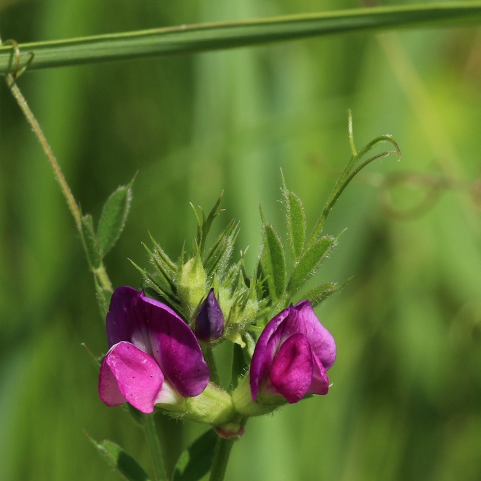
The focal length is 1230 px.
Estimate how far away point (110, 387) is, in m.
0.144
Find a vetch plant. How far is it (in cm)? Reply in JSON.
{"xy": [198, 394], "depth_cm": 14.2}
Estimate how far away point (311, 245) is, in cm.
14.2
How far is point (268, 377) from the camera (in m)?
0.140
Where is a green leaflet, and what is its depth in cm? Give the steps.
Pixel: (272, 262)
Edges: (261, 211), (276, 302)
Apparent size = √((276 − 261)² + (302 − 211)²) = 92 px
Physical size ≈ 1.1 cm
Distance from the camera = focal length × physical size / apparent size = 1230 × 1.1 / 92 = 14.7 cm
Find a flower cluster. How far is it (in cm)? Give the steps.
Pixel: (185, 368)
Edges: (105, 356), (332, 363)
Apparent size = √((332 − 105)² + (363 − 356)²) = 227 px
Physical size ≈ 2.6 cm
Distance from the camera = focal length × physical size / apparent size = 1230 × 2.6 / 227 = 14.1 cm
